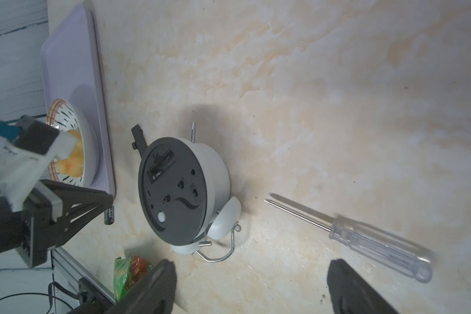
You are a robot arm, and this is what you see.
### Fingertips to the alarm at [183, 190], what's the distance? Give it in millimeters.
148 millimeters

### How far in the gripper's pointing direction does the loose black cover at [137, 137] lie beyond the fingertips? Give it in millimeters.
246 millimeters

